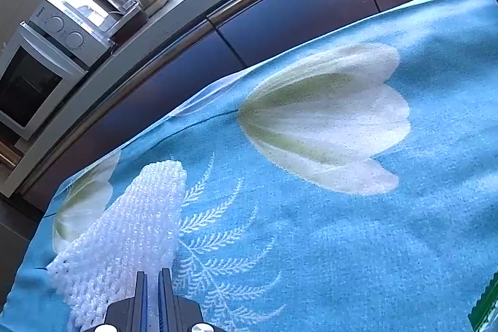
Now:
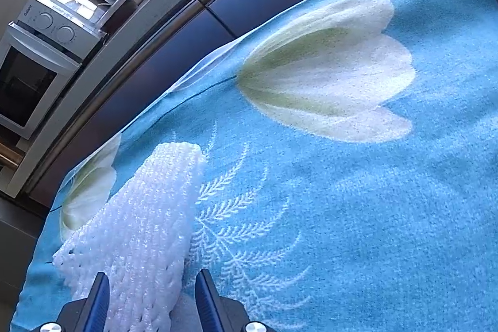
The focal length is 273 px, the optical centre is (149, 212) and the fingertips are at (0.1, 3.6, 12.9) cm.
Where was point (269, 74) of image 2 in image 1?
[270, 113]
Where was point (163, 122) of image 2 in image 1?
[162, 145]
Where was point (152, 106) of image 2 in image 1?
[153, 127]
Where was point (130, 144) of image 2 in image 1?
[128, 163]
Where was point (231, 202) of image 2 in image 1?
[220, 235]
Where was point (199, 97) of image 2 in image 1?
[200, 125]
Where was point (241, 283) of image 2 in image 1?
[222, 313]
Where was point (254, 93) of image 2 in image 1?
[253, 130]
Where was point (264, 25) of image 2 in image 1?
[271, 61]
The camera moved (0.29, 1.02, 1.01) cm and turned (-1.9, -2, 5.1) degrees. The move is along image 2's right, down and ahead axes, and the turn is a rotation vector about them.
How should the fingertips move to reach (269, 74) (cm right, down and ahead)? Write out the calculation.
In image 1: (270, 113)
Lens distortion: too large to triangulate
Depth ≈ 15.6 cm
Right of the camera ≈ 8.2 cm
Down from the camera ≈ -9.5 cm
Offset = (right, down, depth) - fingertips = (8.2, -9.5, 15.6) - (0.1, 3.6, 12.9) = (8.1, -13.1, 2.7) cm
Between the fingers? no
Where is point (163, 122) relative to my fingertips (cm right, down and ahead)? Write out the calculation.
In image 1: (162, 145)
Lens distortion: too large to triangulate
Depth ≈ 24.7 cm
Right of the camera ≈ 1.3 cm
Down from the camera ≈ -8.5 cm
Offset = (right, down, depth) - fingertips = (1.3, -8.5, 24.7) - (0.1, 3.6, 12.9) = (1.2, -12.1, 11.8) cm
Between the fingers? no
